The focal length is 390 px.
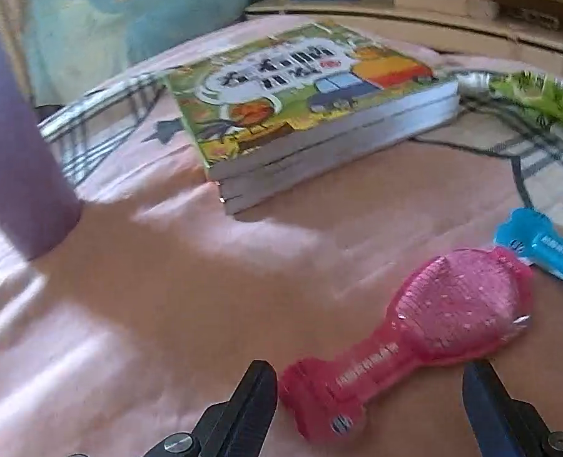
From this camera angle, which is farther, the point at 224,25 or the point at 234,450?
the point at 224,25

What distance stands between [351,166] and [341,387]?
4.49 inches

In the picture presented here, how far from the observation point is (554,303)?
0.368 feet

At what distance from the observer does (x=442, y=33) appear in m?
0.918

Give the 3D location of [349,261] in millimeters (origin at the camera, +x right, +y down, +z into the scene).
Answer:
(26, 13, 146)

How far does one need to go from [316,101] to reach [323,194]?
0.053 m

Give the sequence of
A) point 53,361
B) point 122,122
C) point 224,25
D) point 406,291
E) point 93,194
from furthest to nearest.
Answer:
point 224,25
point 122,122
point 93,194
point 53,361
point 406,291

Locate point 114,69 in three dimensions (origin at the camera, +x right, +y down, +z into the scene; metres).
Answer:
(-0.612, -0.557, 1.184)

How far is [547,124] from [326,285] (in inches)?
6.66

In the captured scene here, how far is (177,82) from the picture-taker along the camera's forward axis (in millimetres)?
250

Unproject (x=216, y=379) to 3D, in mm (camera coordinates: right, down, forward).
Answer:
(-24, 50, 123)

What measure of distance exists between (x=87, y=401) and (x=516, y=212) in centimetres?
19.3

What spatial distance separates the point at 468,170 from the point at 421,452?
13.3 cm

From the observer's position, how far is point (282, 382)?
0.115 metres

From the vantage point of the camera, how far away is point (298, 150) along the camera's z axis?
0.587ft

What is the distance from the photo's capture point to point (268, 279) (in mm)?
148

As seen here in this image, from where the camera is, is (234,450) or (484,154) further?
(484,154)

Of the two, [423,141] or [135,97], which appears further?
[135,97]

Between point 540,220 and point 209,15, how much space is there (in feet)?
4.635

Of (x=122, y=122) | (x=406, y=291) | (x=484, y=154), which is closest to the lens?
(x=406, y=291)

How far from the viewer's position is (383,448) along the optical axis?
0.095 m

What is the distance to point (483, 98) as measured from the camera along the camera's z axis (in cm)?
21.2

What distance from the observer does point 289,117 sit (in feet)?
0.605
